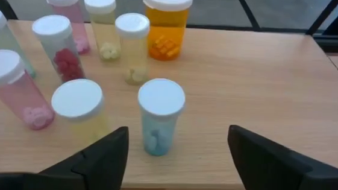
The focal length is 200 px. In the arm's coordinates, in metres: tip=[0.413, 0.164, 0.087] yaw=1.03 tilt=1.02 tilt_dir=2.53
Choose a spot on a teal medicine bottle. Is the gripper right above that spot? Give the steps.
Teal medicine bottle: at (160, 117)
Where the gripper would land: (167, 165)
Gap right in the picture: about -0.011 m
Gap up in the picture: about 0.004 m
Picture right, in the arm's axes = (cos(yaw), sin(yaw)) = (cos(1.03), sin(1.03)) = (0.515, 0.857)
Picture up, in the arm's axes = (-sin(yaw), cos(yaw)) = (-0.857, 0.515)
Move = gap right * picture right + gap up * picture up = -0.011 * (0.515, 0.857) + 0.004 * (-0.857, 0.515) = (-0.009, -0.007) m
Target = tip + move = (0.413, 0.164) + (-0.009, -0.007) = (0.404, 0.157) m
Distance to move = sqrt((-0.009)^2 + (-0.007)^2) = 0.011 m
Lined up (within 0.02 m)? 0.011 < 0.02, so yes
